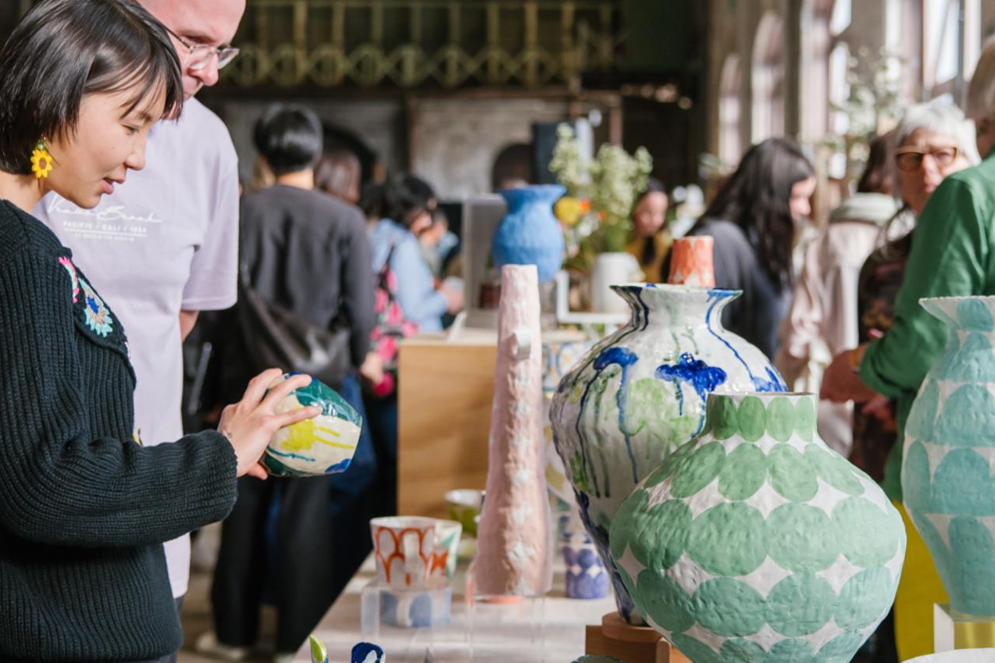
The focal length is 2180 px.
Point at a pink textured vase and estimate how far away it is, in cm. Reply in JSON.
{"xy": [514, 451], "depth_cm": 290.0}
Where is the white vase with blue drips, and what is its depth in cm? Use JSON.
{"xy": [646, 397], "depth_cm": 243.5}
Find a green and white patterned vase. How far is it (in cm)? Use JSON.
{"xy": [761, 557], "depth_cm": 215.4}
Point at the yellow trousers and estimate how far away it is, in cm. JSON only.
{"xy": [934, 593], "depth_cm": 335.4}
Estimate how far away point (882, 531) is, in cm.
219.1
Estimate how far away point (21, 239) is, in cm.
222.2
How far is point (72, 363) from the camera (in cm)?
222.5
